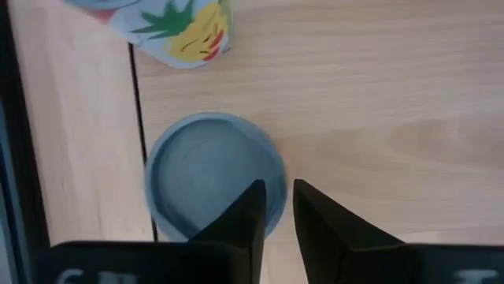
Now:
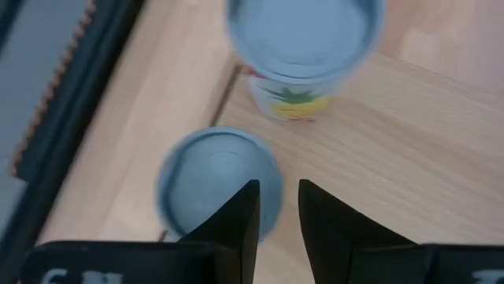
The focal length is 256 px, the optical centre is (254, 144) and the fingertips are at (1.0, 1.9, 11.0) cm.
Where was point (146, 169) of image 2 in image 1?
[115, 186]
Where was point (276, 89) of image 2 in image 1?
[141, 22]
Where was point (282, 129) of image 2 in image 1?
[211, 74]
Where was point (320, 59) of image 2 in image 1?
out of view
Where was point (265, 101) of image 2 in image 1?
[156, 48]
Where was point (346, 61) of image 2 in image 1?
out of view
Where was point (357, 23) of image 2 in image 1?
out of view
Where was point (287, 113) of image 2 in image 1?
[193, 52]
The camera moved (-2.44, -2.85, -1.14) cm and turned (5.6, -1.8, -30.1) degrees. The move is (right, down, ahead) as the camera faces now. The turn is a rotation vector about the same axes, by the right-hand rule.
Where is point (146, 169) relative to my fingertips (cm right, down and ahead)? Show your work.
Same point in image 1: (115, 186)
Lens distortion: small
With the camera's turn undone = (115, 186) rotated by (-5.6, 1.8, 30.1) degrees = (115, 137)
Shift in y = 137 - 169 = -32 px
Pixels from centre = 137 - 144 = -7 px
Depth = (focal length * move down - pixels from centre * move ahead) / shift = (256 * (-2.85) - (-7) * (-1.14)) / (-32) = (-729.6 - 7.98) / (-32) = -737.58 / (-32) = 23.0 cm
Right of the camera = (x - centre x) * depth / focal length = (146 - 254) * 23.0 / 256 = -9.7 cm
Down from the camera = (y - centre y) * depth / focal length = (169 - 144) * 23.0 / 256 = 2.2 cm
From the fingertips = (right, down, depth) - fingertips = (-9.7, 2.2, 23.0) - (1.0, 1.9, 11.0) = (-10.7, 0.3, 12.0) cm
Is that point where the fingertips would close? no
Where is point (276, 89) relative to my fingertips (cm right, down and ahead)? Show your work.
Same point in image 1: (141, 22)
Lens distortion: small
With the camera's turn undone = (141, 22) rotated by (-5.6, 1.8, 30.1) degrees = (221, 16)
Shift in y = 16 - 89 = -73 px
Pixels from centre = 16 - 144 = -128 px
Depth = (focal length * move down - pixels from centre * move ahead) / shift = (256 * (-2.85) - (-128) * (-1.14)) / (-73) = (-729.6 - 145.92) / (-73) = -875.52 / (-73) = 12.0 cm
Right of the camera = (x - centre x) * depth / focal length = (276 - 254) * 12.0 / 256 = 1.0 cm
Down from the camera = (y - centre y) * depth / focal length = (89 - 144) * 12.0 / 256 = -2.6 cm
From the fingertips = (right, down, depth) - fingertips = (1.0, -2.6, 12.0) - (1.0, 1.9, 11.0) = (0.0, -4.5, 1.0) cm
Is that point where the fingertips would close? no
